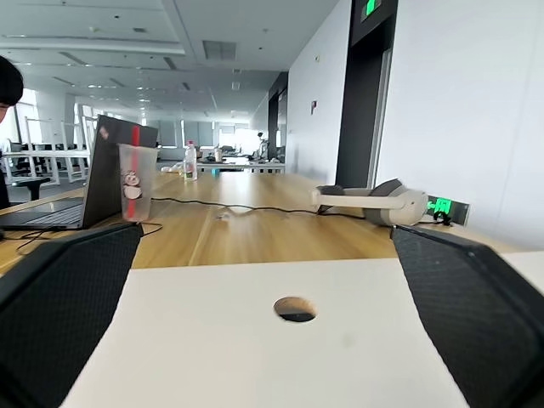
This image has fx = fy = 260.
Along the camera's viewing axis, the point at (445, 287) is 0.064 m out.
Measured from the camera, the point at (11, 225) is 0.534 m away.
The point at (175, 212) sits 0.706 m from the camera.
